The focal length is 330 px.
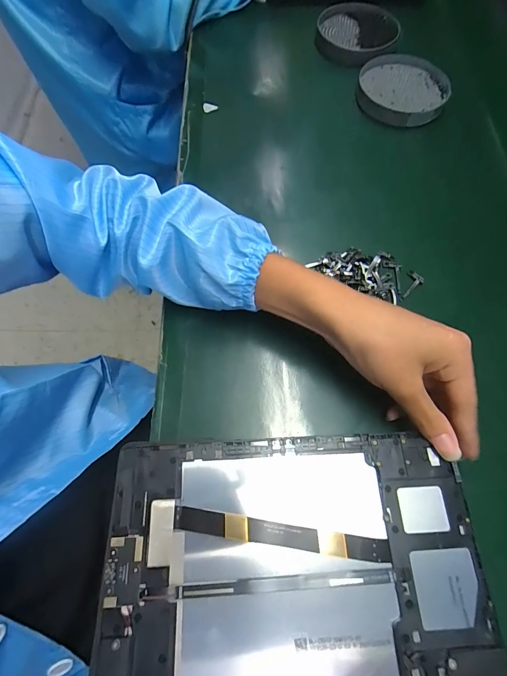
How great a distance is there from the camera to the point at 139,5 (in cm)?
44.3

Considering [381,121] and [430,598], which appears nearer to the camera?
[430,598]

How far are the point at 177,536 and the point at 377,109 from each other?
498mm

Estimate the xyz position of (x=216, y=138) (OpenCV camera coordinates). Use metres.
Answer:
(-0.051, -0.280, 0.467)

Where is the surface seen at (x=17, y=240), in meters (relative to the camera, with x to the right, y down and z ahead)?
(-0.155, -0.064, 0.220)

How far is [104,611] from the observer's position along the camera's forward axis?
198 millimetres

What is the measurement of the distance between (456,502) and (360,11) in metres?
0.646

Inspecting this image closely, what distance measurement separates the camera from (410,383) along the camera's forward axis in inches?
8.80

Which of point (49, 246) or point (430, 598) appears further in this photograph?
point (49, 246)

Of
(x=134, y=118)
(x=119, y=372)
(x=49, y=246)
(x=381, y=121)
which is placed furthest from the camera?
(x=134, y=118)

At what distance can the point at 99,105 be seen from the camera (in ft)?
2.009

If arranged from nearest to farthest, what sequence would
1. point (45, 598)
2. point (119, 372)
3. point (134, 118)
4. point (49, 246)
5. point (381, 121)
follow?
point (49, 246) < point (45, 598) < point (381, 121) < point (119, 372) < point (134, 118)

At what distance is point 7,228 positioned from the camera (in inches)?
8.42

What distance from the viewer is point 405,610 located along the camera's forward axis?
0.661 ft

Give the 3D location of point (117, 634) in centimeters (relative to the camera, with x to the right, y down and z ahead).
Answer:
(-8.0, 17.4, 19.4)

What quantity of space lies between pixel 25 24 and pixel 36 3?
0.036 m

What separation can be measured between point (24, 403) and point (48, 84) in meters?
0.668

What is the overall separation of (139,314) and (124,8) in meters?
0.831

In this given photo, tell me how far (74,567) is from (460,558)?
32.6 centimetres

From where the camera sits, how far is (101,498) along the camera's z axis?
338 millimetres

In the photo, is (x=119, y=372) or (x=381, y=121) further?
(x=119, y=372)

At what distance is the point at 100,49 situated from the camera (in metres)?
0.564

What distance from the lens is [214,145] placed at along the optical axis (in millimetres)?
476
